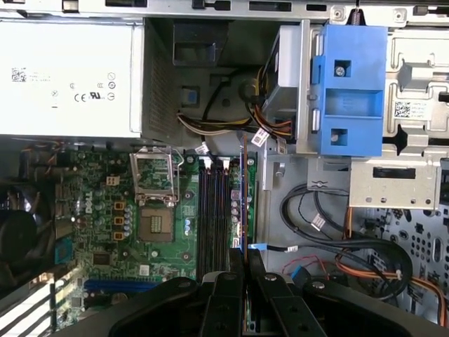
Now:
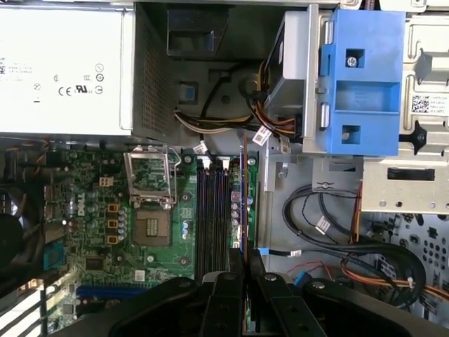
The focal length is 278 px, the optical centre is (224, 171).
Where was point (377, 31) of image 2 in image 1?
[362, 44]
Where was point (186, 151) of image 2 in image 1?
[188, 151]
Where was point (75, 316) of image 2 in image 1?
[83, 309]
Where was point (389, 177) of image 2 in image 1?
[374, 176]
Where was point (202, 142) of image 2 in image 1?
[203, 143]
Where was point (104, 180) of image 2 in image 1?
[111, 179]
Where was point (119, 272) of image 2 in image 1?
[125, 266]
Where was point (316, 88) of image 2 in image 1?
[308, 95]
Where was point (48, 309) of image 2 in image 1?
[57, 302]
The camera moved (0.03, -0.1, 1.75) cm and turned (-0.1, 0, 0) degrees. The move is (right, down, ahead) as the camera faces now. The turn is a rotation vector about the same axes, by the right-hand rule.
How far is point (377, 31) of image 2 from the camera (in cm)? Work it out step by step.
In image 1: (362, 44)
Lens distortion: small
Corrected for the turn = (362, 44) rotated by (0.1, 0, 0) degrees = (362, 43)
Shift in x = 362 - 377 = -15 px
Pixels from centre = 362 - 224 = 138 px
Depth = (focal length × move right - pixels from centre × move ahead) / shift = (278 × 0.03 - 138 × 1.75) / (-15) = (8.34 - 241.5) / (-15) = -233.16 / (-15) = 15.5 cm
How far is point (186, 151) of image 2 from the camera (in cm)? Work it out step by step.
In image 1: (188, 151)
Lens distortion: small
Corrected for the turn = (188, 151) rotated by (0.1, 0, 0) degrees = (188, 151)
Shift in x = 188 - 186 = 2 px, too small to triangulate
Depth by eye ≈ 32.1 cm
